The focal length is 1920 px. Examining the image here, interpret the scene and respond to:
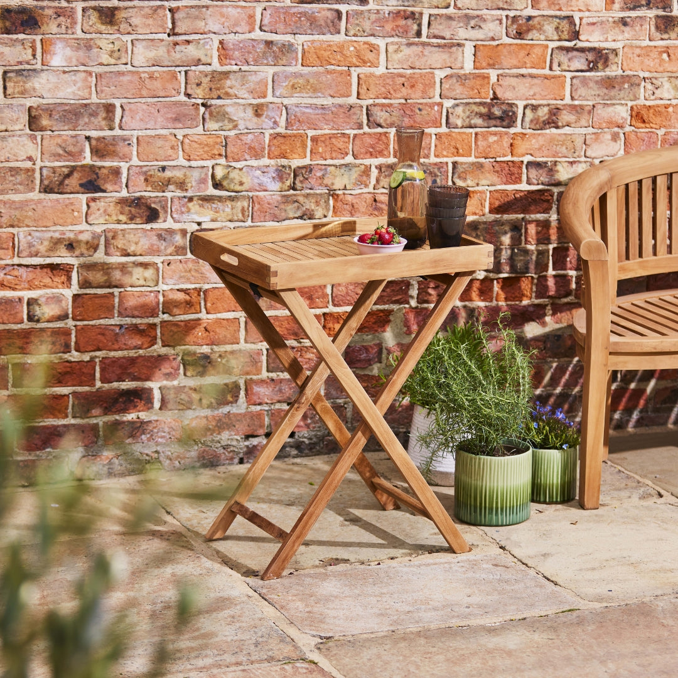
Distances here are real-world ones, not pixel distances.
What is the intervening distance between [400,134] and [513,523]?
126 centimetres

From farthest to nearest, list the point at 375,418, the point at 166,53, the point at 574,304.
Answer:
the point at 574,304, the point at 166,53, the point at 375,418

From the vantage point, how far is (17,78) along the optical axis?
5.52m

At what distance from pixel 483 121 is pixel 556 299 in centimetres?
76

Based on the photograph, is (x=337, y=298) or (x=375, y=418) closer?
(x=375, y=418)

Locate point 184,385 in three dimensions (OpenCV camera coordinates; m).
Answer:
(-0.49, 0.15, 6.13)

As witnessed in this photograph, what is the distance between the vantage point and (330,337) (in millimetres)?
6477

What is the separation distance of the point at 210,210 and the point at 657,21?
1731 millimetres

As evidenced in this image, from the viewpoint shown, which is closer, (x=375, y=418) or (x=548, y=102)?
(x=375, y=418)

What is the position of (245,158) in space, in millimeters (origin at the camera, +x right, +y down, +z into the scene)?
(-291, -563, 5992)

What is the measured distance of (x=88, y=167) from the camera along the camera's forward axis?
5.73 m

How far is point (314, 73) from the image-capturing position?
6004mm

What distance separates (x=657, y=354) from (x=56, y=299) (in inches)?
71.1

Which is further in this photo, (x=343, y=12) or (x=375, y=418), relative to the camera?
(x=343, y=12)

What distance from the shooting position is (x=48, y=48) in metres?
5.52

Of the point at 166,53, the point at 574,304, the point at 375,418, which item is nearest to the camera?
the point at 375,418

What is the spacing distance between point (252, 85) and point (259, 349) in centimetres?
89

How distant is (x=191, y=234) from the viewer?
19.5ft

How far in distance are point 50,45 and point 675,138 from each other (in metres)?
2.40

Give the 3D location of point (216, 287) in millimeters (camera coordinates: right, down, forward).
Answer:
(-390, -163, 6105)

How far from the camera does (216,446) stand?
632 cm

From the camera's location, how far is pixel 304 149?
608cm

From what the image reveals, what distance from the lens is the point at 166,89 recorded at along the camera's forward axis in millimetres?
5762
